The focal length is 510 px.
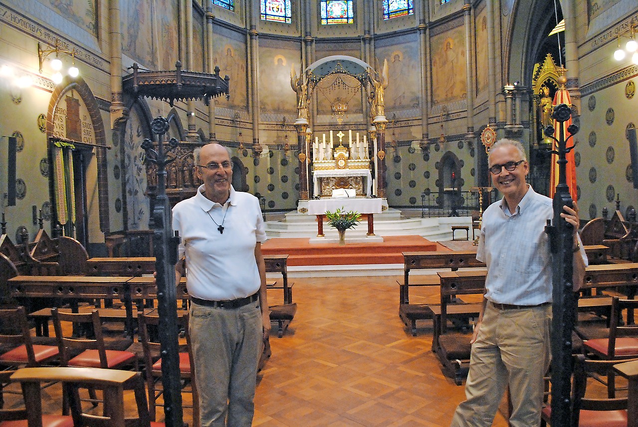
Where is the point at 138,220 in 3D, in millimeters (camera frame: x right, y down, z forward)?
(-4506, 186, 12672)

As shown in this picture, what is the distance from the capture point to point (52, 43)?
28.1 ft

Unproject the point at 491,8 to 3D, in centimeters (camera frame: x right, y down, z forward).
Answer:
(573, -681, 1686)

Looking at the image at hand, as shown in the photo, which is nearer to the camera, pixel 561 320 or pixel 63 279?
pixel 561 320

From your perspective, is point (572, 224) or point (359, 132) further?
point (359, 132)

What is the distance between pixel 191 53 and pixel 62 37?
8360 millimetres

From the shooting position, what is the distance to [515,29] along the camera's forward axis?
616 inches

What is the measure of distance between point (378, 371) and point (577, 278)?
270cm

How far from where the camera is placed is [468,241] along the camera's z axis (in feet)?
44.8

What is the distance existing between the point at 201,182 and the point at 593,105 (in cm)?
835

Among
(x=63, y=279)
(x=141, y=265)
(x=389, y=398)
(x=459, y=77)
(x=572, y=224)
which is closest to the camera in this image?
(x=572, y=224)

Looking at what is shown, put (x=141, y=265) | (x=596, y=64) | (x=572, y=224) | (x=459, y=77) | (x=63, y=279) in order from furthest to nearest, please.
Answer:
(x=459, y=77)
(x=596, y=64)
(x=141, y=265)
(x=63, y=279)
(x=572, y=224)

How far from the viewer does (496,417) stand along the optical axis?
3.90 m

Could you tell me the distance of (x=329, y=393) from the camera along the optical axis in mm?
4398

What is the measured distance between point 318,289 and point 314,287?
0.77 feet

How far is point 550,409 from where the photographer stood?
9.11ft

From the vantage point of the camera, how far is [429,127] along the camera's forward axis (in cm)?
2159

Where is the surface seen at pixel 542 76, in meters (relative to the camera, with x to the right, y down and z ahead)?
(6.77, -4.16, 15.42)

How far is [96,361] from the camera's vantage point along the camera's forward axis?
3881mm

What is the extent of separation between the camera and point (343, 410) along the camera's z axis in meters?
4.05

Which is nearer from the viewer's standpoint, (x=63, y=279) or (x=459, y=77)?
(x=63, y=279)

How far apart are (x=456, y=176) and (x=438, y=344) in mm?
15527

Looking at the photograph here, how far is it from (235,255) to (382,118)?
14522 millimetres
